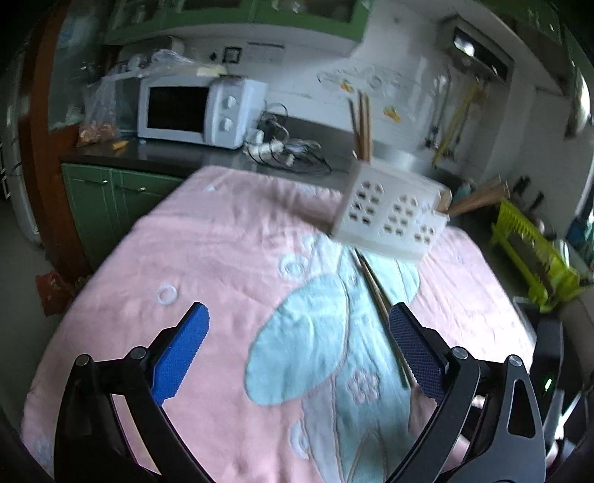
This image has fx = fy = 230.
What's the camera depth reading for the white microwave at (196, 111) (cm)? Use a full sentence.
From the lens, the white microwave at (196, 111) is about 61.7 cm away.
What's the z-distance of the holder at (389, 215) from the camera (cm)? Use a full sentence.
The camera is separated from the holder at (389, 215) by 34.3 cm.
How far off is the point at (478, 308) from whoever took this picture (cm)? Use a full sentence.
The distance from the camera to the point at (478, 308) comes out to 32.2 cm.
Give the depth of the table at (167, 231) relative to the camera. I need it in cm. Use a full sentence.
The camera sees the table at (167, 231) at a depth of 30.4 cm.
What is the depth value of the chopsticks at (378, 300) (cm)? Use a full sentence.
The camera depth at the chopsticks at (378, 300) is 29.4 cm.
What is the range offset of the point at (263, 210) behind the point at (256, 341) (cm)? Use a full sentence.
Behind the point at (256, 341), at a greater camera distance, sits the point at (263, 210), by 20.3 cm.
